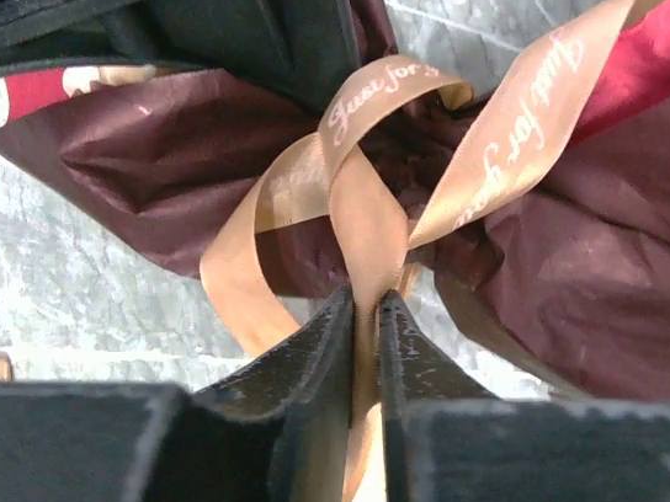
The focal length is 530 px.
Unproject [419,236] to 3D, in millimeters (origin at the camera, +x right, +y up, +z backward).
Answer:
(23, 4, -145)

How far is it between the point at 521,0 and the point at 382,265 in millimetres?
125

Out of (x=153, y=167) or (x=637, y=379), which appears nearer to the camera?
(x=637, y=379)

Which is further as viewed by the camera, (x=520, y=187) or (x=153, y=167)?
(x=153, y=167)

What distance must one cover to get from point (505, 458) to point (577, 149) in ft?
0.427

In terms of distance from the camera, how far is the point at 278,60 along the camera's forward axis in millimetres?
176

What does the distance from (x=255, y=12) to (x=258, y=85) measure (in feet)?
0.082

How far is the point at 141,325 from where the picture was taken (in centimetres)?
25.0

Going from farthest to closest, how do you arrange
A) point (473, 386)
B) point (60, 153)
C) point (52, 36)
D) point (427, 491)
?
point (60, 153) > point (52, 36) > point (473, 386) > point (427, 491)

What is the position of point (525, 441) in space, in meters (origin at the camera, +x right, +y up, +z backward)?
(0.012, -0.012, -0.031)

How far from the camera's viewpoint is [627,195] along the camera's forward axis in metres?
0.141

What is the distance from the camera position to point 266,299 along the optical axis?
17.7cm

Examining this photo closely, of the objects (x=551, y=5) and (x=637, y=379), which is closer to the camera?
(x=637, y=379)

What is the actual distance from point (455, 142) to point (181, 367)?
0.519ft

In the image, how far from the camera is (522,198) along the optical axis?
149mm

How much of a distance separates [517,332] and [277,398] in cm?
8.7

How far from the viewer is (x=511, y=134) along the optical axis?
0.139m

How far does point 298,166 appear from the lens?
173mm

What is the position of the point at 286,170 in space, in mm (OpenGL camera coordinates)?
(-15, 26, -174)

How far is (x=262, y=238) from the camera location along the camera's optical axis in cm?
18.1

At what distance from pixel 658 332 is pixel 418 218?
0.071m

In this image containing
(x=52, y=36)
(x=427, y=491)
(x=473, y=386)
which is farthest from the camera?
(x=52, y=36)

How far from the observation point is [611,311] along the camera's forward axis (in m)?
0.138
